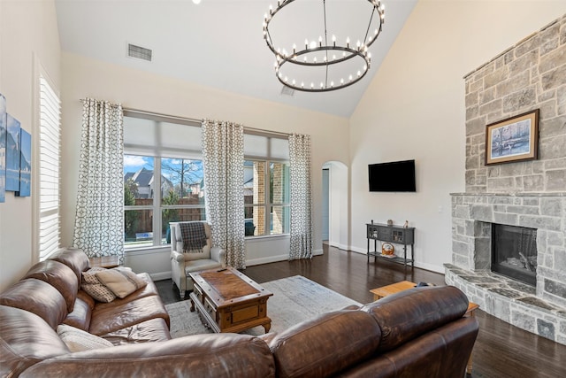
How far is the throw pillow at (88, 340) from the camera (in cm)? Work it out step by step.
Opposite edges: (58, 325), (113, 346)
Physical span ≈ 33.6 cm
Span in the image = √((113 − 58)² + (346 − 325)²) = 59 px
Focal length ≈ 260 px
Depth = focal length × physical span / span in the image = 260 × 33.6 / 59 = 148.1 cm
